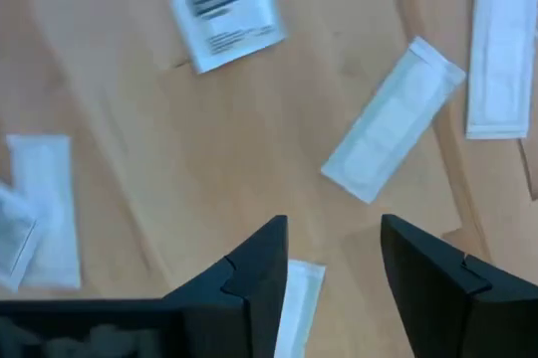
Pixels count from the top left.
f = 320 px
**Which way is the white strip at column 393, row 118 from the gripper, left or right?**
right

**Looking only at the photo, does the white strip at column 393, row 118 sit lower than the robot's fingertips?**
no

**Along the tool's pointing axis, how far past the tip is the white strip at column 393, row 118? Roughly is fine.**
approximately 8 cm

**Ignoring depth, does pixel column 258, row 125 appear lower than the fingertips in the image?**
no

